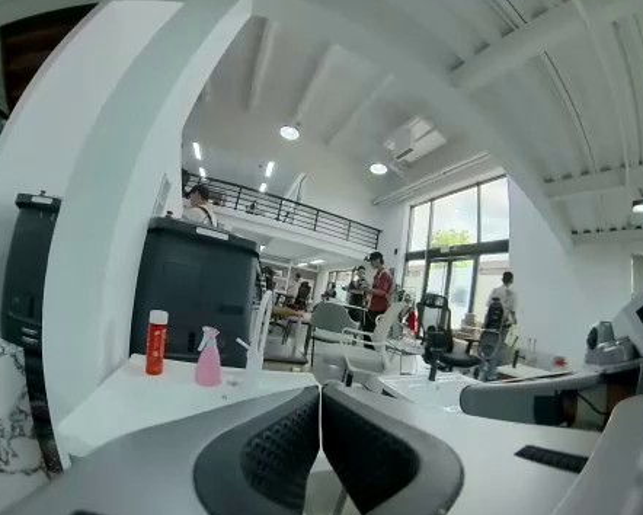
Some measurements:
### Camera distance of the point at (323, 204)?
About 22.6 feet from the camera.

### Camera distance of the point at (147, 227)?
About 2.3 feet from the camera.

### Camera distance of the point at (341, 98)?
About 16.0 feet from the camera.

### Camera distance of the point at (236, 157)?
About 19.4 feet from the camera.

